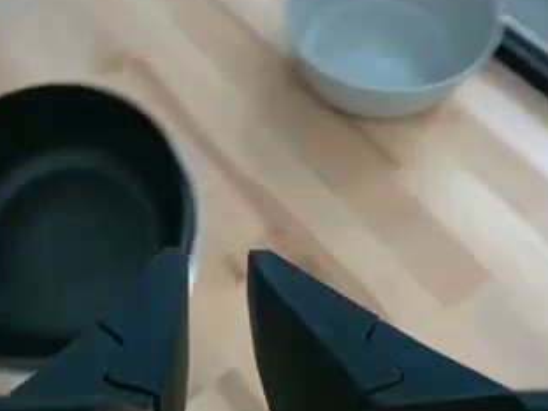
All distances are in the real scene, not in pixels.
Determine the distance from the spot at 111,11 to the spot at 229,115. Reply in plain English.
Roughly 16.9 cm.
For my depth test, please say which of the spot at 443,187 and the spot at 116,173 is the farther object. Reply in plain English.
Probably the spot at 443,187.
which of the spot at 324,208 and the spot at 276,271 does the camera see from farther away
Reply in plain English.
The spot at 324,208 is the farther one.
need distance the spot at 443,187 to the spot at 324,208
Reply in plain English.
Around 8.8 cm, point to point.
depth of the spot at 287,201
Reply in plain English.
Estimated at 43.4 cm.
Range to the spot at 111,11? Reply in plain English.
51.8 cm or so.
Can you tell how far the spot at 229,115 is from the camera? Reply in plain English.
46.8 cm, roughly.
How distant is the spot at 276,271 from the spot at 287,201? Reply in plain English.
Best guess: 33.7 cm.
